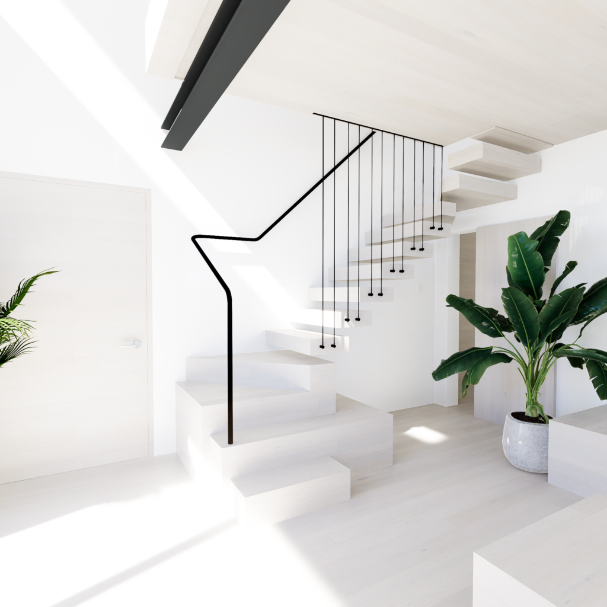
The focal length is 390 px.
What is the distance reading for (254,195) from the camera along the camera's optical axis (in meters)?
3.45

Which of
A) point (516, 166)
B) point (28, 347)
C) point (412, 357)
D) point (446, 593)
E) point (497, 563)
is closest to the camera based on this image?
point (497, 563)

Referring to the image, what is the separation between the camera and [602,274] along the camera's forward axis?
3.11m

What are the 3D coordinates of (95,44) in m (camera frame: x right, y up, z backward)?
(-1.51, 1.87, -2.83)

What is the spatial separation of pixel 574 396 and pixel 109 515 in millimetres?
3586

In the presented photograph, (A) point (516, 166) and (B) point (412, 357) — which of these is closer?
(A) point (516, 166)

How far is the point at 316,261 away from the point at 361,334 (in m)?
0.88

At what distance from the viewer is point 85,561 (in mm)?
1859

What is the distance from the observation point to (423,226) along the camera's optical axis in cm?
324

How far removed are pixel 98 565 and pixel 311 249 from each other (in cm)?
278

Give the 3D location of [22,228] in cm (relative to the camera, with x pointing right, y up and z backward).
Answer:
(-192, 51, -268)

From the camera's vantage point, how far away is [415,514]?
2217 millimetres

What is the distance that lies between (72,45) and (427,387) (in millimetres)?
4470

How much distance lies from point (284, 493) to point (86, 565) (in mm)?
987

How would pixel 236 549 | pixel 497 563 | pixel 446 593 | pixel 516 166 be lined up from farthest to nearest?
pixel 516 166, pixel 236 549, pixel 446 593, pixel 497 563

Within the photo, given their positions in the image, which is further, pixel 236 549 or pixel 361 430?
pixel 361 430

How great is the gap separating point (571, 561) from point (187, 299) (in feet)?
9.24

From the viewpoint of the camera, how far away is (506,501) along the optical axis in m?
2.36

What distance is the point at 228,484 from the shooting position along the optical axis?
226 cm

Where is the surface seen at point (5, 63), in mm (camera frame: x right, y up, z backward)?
(-1974, 1586, -2586)

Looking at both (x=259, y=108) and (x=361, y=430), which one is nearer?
(x=361, y=430)

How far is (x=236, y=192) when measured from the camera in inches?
133

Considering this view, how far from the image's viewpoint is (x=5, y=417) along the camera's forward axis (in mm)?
2625
